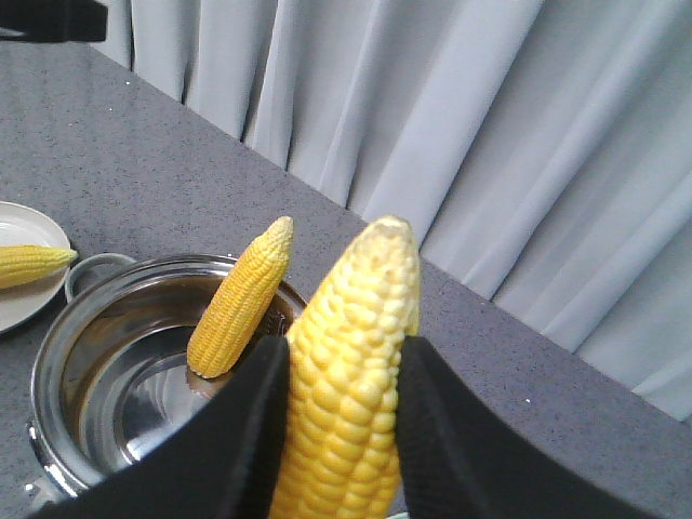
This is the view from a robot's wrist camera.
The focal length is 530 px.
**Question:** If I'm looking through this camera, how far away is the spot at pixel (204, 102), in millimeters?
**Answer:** The camera is 871 millimeters from the spot at pixel (204, 102).

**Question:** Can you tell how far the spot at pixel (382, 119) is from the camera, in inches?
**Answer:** The spot at pixel (382, 119) sits about 28.2 inches away.

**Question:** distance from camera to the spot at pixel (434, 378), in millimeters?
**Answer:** It's about 96 millimeters away.

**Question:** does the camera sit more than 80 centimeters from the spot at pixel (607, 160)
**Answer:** no

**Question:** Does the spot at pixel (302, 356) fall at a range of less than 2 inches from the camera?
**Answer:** no

